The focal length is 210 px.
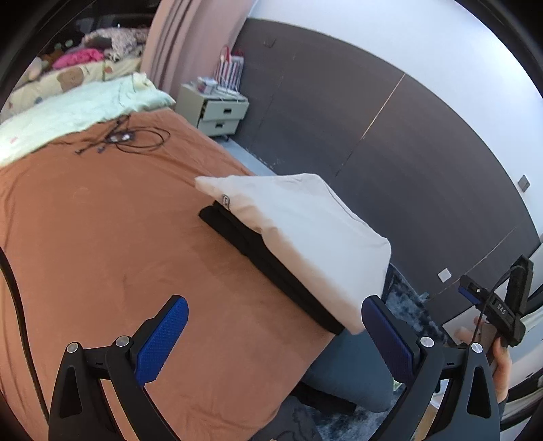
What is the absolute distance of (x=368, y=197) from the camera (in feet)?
3.898

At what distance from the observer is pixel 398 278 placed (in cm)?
126.6

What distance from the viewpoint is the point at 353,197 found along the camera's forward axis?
4.074 feet

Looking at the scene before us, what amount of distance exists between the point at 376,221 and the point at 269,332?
3.741ft

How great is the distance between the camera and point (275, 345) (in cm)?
31.6

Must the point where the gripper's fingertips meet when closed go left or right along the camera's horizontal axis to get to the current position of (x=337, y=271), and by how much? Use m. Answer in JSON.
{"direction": "right", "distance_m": 0.112}

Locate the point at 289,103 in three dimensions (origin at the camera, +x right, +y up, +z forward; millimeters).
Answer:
(112, 868, 1183)

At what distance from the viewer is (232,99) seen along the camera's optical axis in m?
1.187

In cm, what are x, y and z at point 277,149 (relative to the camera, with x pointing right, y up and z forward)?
(2.8, 60.0, 138.4)

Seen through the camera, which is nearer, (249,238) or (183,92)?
(249,238)

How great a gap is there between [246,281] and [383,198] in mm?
1088

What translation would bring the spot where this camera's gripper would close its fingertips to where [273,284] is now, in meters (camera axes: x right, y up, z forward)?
(0.000, -0.061, 0.263)

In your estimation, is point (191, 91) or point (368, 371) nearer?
point (368, 371)

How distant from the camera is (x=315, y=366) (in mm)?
519

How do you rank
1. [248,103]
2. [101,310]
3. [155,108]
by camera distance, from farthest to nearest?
[248,103] > [155,108] > [101,310]

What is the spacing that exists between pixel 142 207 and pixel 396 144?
1.221 metres

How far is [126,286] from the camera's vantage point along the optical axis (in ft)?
0.885

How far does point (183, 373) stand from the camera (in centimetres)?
22.9

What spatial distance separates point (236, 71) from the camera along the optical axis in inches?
46.87

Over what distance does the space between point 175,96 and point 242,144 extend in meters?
0.665

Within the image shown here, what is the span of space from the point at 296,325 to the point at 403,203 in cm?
108.8

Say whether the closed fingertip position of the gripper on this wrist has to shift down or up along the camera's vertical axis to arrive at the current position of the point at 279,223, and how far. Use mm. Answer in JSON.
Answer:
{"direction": "up", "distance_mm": 55}

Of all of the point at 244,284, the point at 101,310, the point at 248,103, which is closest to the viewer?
the point at 101,310

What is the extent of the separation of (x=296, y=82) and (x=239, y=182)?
45.38 inches

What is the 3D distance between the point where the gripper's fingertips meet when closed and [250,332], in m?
0.227

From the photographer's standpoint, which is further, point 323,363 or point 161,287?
point 323,363

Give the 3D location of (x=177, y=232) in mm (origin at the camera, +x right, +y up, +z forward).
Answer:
(-184, 5, 374)
